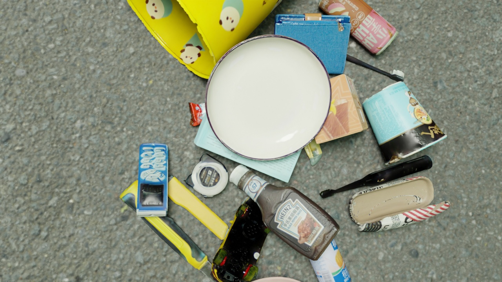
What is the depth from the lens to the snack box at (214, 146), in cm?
61.3
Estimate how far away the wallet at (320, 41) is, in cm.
64.2
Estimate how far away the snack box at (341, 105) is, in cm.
61.1
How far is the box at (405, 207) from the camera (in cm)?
63.5
